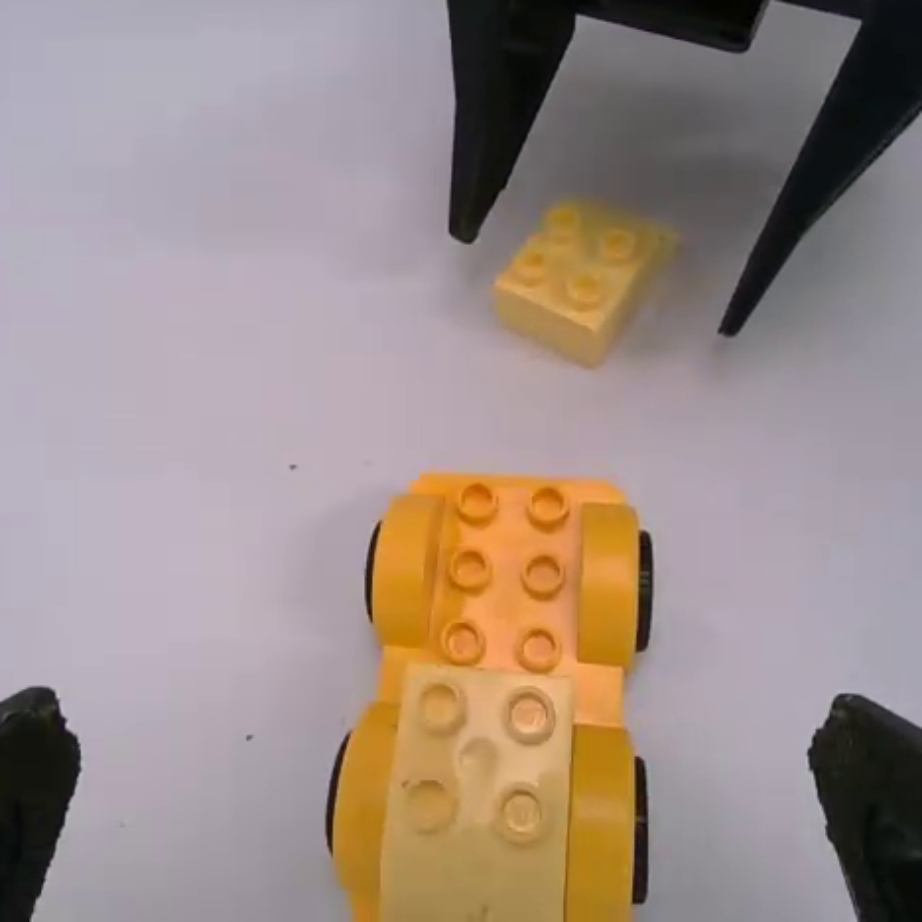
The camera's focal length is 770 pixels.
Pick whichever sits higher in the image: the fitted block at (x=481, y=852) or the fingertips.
the fingertips
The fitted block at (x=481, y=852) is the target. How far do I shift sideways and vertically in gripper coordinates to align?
right 0.007 m, then down 0.045 m
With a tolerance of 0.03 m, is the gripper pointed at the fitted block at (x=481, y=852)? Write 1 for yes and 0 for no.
0
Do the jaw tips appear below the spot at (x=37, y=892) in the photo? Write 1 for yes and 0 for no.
0
